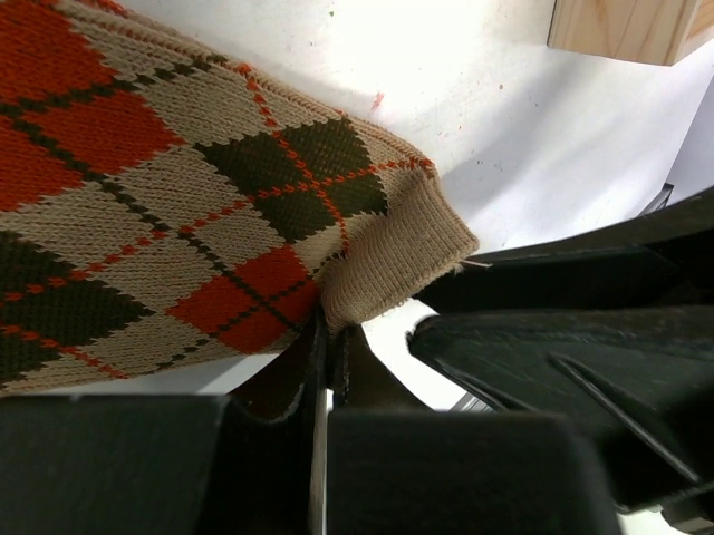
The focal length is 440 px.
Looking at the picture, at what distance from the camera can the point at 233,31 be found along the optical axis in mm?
93

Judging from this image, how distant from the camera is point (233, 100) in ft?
0.29

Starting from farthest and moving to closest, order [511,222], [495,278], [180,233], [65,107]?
[511,222] > [495,278] > [180,233] > [65,107]

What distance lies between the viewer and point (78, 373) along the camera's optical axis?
0.307 ft

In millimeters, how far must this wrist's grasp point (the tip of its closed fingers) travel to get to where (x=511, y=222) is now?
142

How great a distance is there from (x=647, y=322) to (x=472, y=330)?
3.8cm

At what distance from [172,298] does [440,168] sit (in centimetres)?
11.4

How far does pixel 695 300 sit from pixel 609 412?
0.142 feet

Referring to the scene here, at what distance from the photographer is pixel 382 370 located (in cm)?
9.3

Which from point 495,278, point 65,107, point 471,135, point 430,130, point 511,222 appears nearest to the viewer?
point 65,107

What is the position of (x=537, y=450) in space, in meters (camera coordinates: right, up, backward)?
(0.013, -0.013, -0.031)

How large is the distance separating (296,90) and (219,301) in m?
0.06

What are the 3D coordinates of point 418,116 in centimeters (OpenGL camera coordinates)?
(2.2, 5.2, -14.8)

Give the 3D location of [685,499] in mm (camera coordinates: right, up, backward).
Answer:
(90, -63, -118)

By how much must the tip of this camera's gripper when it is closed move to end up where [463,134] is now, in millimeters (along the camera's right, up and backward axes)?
(49, 72, -23)

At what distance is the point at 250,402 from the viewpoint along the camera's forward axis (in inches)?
2.89

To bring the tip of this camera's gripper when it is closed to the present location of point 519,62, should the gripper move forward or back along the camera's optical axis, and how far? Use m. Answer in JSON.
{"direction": "forward", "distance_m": 0.028}

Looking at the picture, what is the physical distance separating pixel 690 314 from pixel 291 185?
0.10m

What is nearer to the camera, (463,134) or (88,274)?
(88,274)

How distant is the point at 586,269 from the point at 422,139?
0.07 meters

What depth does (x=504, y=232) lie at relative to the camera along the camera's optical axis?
0.25 metres

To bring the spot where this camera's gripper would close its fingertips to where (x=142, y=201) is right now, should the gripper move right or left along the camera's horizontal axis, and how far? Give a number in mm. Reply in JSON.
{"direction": "left", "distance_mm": 37}

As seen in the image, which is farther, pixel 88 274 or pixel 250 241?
pixel 250 241

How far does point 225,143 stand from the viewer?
0.09m

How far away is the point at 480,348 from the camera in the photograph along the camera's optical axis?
0.11m

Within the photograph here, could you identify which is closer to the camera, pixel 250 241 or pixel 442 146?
pixel 250 241

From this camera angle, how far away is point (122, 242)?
8.7 cm
